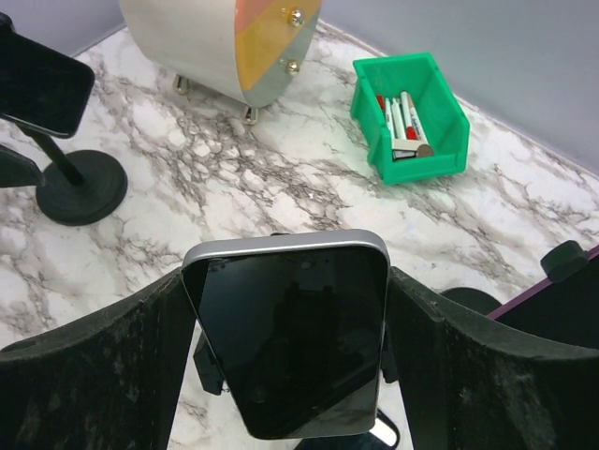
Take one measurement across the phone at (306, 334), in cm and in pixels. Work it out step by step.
Real span: about 7.0 cm
Edge pixels: (208, 341), (382, 330)
Span in the image = sqrt((382 - 208)^2 + (341 - 330)^2) = 174 px
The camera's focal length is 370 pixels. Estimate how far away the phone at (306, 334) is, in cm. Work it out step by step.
Depth = focal length * real span / span in the image = 370 * 7.0 / 174 = 14.9 cm
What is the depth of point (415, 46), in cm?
60.9
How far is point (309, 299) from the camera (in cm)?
13.7
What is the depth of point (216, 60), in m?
0.43
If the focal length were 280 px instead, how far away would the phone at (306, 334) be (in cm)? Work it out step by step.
Depth = focal length * real span / span in the image = 280 * 7.0 / 174 = 11.3 cm
